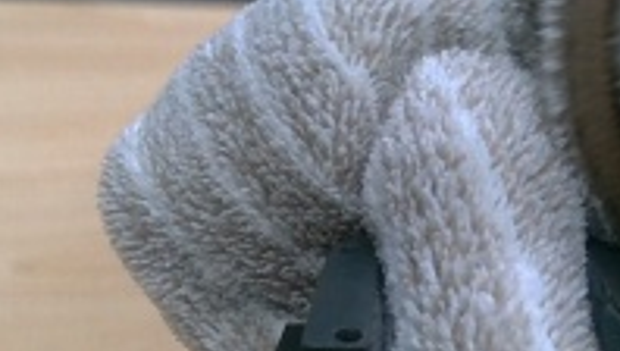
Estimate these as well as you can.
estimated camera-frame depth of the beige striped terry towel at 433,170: 3 inches.
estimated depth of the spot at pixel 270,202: 4 inches.
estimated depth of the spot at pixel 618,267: 3 inches.
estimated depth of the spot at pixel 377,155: 4 inches.
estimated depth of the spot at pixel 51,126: 11 inches.
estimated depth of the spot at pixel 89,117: 12 inches.
